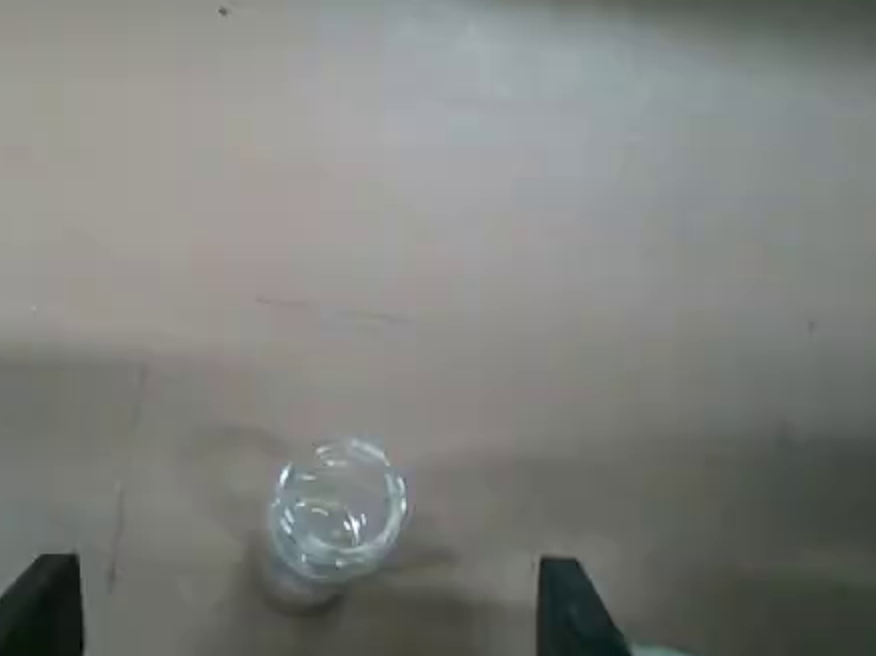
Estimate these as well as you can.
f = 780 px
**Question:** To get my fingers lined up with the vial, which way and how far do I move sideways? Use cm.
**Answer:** That's 0.3 centimeters right.

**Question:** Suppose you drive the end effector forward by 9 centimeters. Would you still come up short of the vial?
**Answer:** No.

